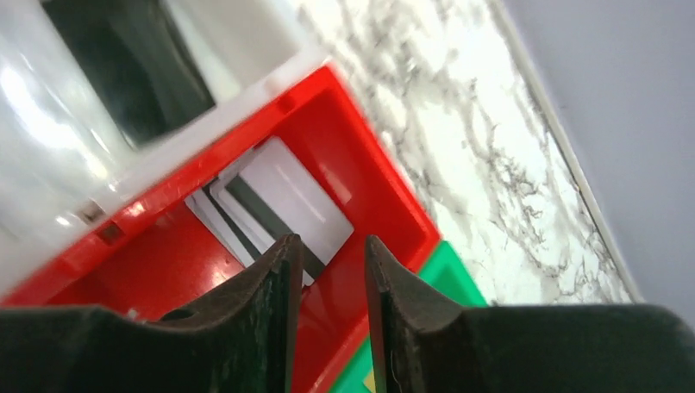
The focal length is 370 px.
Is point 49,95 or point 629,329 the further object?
point 49,95

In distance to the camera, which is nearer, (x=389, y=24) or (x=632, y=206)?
(x=389, y=24)

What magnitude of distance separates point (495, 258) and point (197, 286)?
275mm

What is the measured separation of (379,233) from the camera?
0.246 meters

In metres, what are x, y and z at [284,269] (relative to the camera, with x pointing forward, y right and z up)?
(0.103, -0.018, -0.020)

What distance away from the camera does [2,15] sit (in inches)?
7.32

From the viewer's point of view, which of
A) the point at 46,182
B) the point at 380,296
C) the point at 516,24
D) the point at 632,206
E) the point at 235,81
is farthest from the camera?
the point at 632,206

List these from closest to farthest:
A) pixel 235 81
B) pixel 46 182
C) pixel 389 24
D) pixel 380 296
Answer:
pixel 380 296, pixel 46 182, pixel 235 81, pixel 389 24

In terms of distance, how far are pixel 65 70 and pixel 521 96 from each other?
0.407 m

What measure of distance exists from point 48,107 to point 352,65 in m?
0.199

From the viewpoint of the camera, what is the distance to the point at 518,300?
0.380 meters

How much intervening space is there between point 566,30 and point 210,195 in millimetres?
403

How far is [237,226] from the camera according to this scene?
0.231 metres

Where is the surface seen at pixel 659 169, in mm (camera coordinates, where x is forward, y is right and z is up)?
(431, 362, 31)

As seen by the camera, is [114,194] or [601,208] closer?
[114,194]

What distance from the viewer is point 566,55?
1.359 ft

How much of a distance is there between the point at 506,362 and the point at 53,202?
0.751 feet

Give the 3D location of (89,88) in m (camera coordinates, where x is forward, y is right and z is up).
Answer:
(0.202, -0.141, 0.059)

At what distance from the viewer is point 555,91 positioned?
0.447m

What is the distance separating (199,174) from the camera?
0.154 m

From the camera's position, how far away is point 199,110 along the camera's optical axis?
22.5cm

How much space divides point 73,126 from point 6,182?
4.1 cm

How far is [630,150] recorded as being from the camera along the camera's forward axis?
1.432 ft
